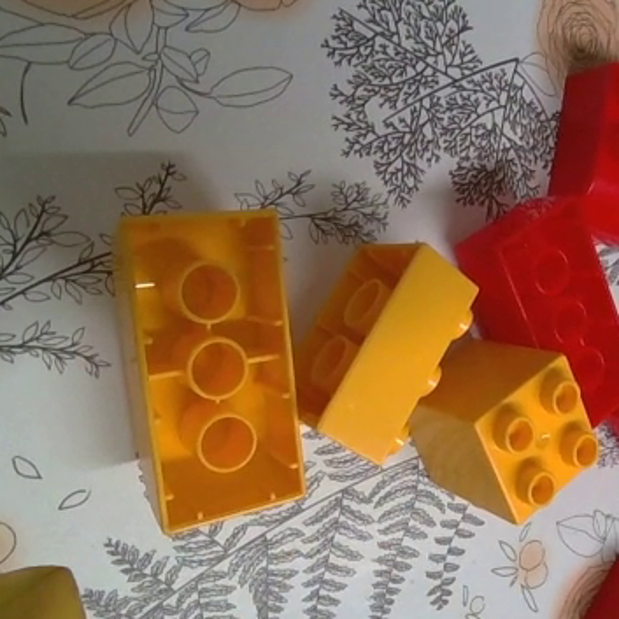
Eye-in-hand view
Query: Looking through the wrist camera, on which side of the gripper would you find the orange lego at pixel [200, 281]: left or right?
Result: Left.
Query: One statement says the orange lego at pixel [200, 281] is right of the image centre; another says it is left. Which should be accepted, the second or the first?
Result: The second.
